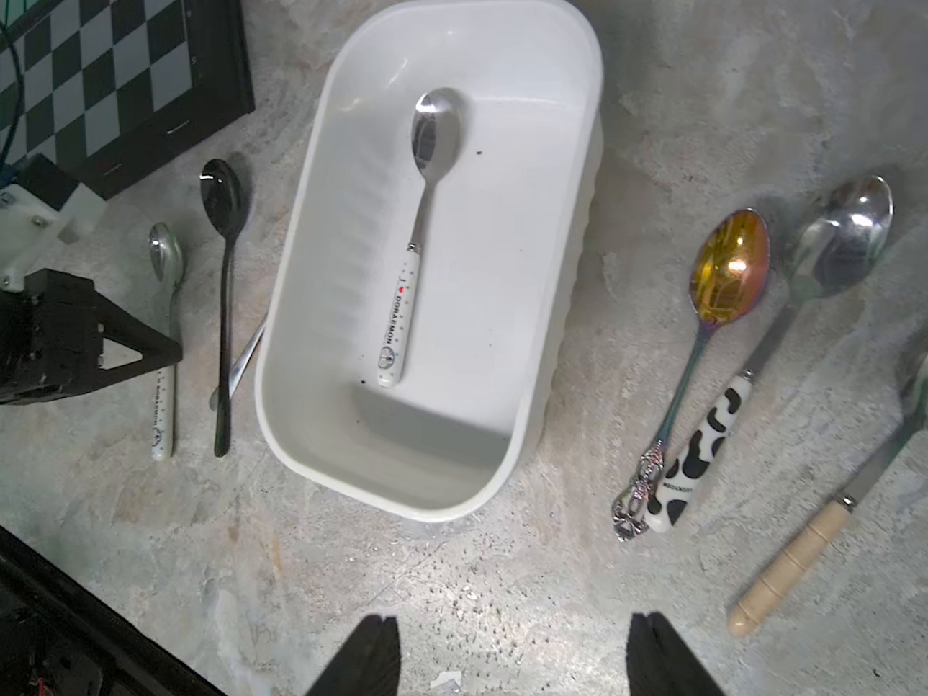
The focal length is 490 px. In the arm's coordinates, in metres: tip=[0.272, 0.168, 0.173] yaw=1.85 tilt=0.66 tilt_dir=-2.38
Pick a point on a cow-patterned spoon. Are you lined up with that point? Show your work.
Cow-patterned spoon: pixel (704, 447)
Where the gripper would land if lowered vertically: (610, 507)
Gap right in the picture ≈ 0.046 m
Gap up in the picture ≈ 0.030 m
Picture right, in the arm's axes = (cos(yaw), sin(yaw)) = (cos(1.85), sin(1.85)) = (-0.276, 0.961)
Picture up, in the arm's axes = (-sin(yaw), cos(yaw)) = (-0.961, -0.276)
Move = gap right × picture right + gap up × picture up = 0.046 × (-0.276, 0.961) + 0.030 × (-0.961, -0.276) = (-0.042, 0.036) m
Goal = tip + move = (0.272, 0.168) + (-0.042, 0.036) = (0.230, 0.204) m
Distance to move = √((-0.042)² + 0.036²) = 0.055 m
Lined up (within 0.02 m)? 0.055 ≥ 0.02, so no
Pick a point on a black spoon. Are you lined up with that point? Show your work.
Black spoon: pixel (221, 191)
Where the gripper would land if lowered vertically: (610, 507)
Gap right in the picture ≈ -0.284 m
Gap up in the picture ≈ 0.200 m
Picture right, in the arm's axes = (cos(yaw), sin(yaw)) = (cos(1.85), sin(1.85)) = (-0.276, 0.961)
Picture up, in the arm's axes = (-sin(yaw), cos(yaw)) = (-0.961, -0.276)
Move = gap right × picture right + gap up × picture up = -0.284 × (-0.276, 0.961) + 0.200 × (-0.961, -0.276) = (-0.114, -0.328) m
Goal = tip + move = (0.272, 0.168) + (-0.114, -0.328) = (0.158, -0.160) m
Distance to move = √((-0.114)² + (-0.328)²) = 0.347 m
Lined up (within 0.02 m)? 0.347 ≥ 0.02, so no
